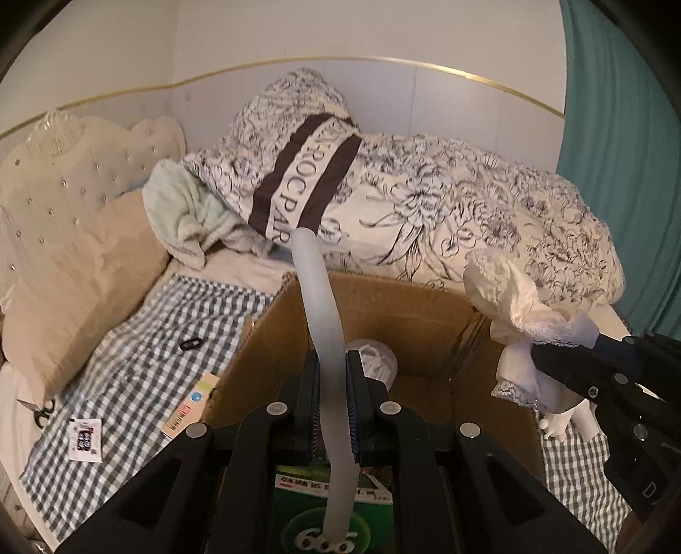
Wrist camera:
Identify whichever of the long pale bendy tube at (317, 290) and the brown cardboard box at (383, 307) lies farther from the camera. brown cardboard box
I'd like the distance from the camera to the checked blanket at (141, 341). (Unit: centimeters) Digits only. 34.2
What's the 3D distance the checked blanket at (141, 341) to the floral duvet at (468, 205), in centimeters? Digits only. 62.7
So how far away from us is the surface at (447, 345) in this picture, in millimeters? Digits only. 282
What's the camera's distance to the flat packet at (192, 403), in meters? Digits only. 0.261
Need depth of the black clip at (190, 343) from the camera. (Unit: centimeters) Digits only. 34.8
